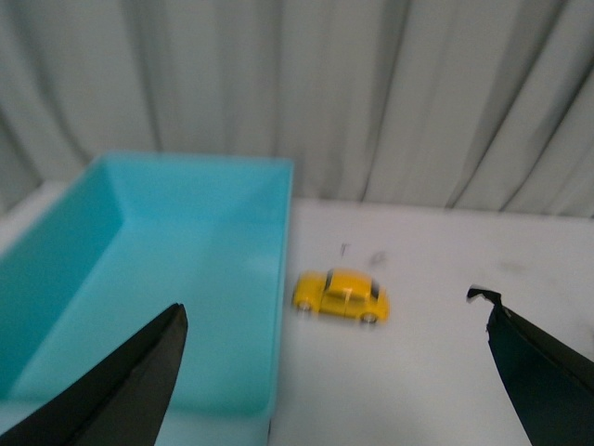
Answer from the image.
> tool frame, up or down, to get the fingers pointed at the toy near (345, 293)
down
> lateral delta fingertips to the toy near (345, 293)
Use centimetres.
right 4.2
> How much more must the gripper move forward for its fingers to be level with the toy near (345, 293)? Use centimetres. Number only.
22.1
